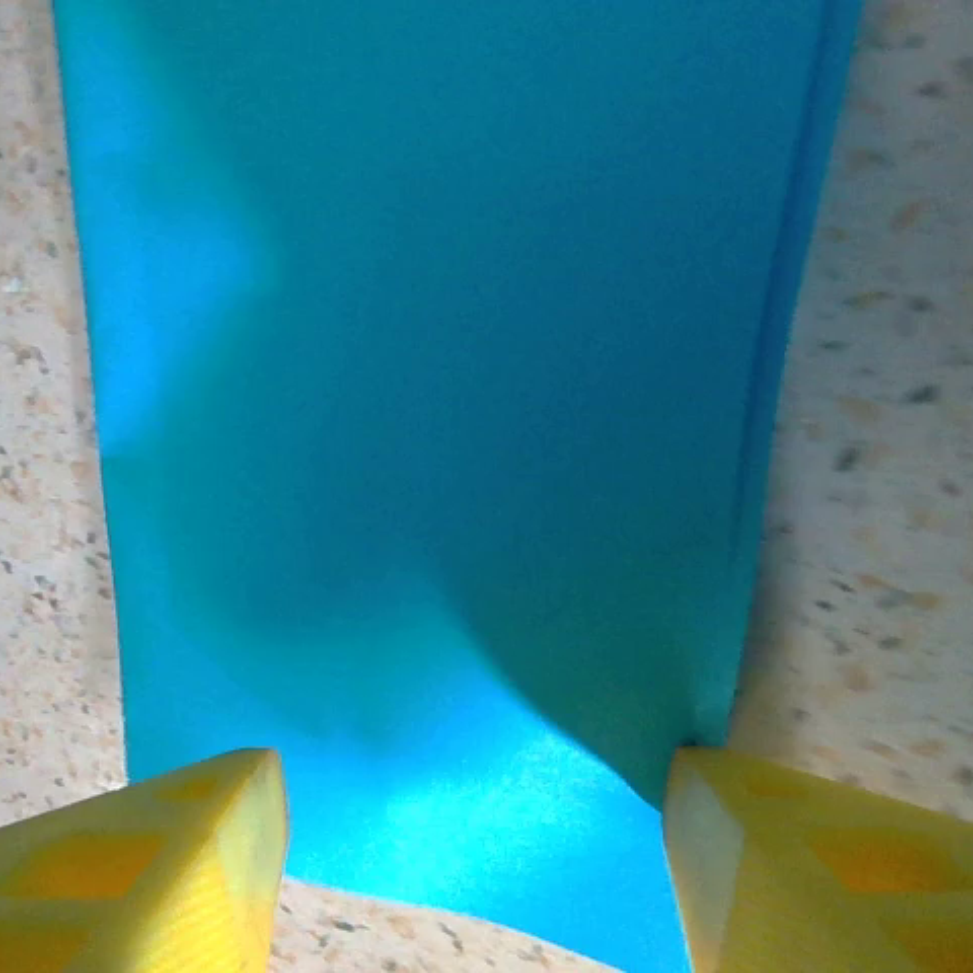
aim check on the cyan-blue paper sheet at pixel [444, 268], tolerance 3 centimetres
No.

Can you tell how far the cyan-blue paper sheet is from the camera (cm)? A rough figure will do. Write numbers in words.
Nine centimetres.

